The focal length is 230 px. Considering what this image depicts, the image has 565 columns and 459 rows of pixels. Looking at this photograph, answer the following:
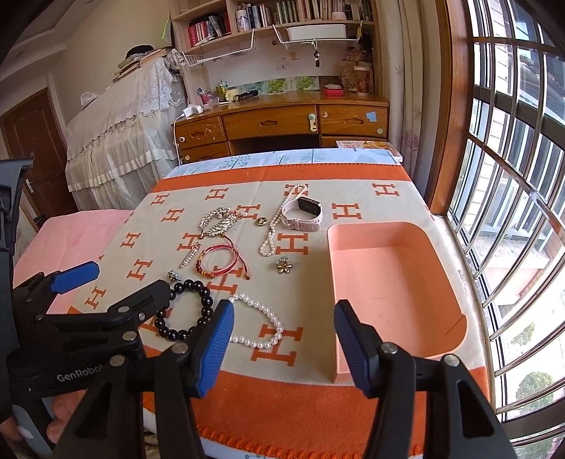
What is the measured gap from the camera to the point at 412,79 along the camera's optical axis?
68.7 cm

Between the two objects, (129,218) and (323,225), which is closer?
(323,225)

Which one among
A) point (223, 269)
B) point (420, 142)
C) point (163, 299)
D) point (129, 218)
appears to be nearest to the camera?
point (163, 299)

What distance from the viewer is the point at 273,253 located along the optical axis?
313mm

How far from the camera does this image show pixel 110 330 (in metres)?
0.081

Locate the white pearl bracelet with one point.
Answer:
[256, 321]

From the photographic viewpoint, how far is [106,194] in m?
1.395

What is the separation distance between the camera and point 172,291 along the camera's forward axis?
0.271 metres

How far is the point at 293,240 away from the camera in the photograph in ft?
1.076

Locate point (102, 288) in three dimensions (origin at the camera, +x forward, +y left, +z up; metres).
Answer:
(0.304, 0.332, -0.101)

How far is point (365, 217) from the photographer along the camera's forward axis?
34.5 centimetres

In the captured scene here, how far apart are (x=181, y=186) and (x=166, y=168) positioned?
907mm

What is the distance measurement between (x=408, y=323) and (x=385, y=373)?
17.9cm

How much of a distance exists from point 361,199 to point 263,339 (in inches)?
11.31

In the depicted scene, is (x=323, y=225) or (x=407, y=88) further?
(x=407, y=88)

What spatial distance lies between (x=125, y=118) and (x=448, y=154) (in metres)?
1.815

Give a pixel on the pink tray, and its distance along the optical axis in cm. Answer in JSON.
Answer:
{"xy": [396, 286], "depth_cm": 23.9}

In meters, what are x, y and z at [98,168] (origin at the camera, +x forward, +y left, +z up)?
(1.269, 1.432, 0.511)

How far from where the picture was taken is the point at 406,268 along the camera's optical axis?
0.837ft
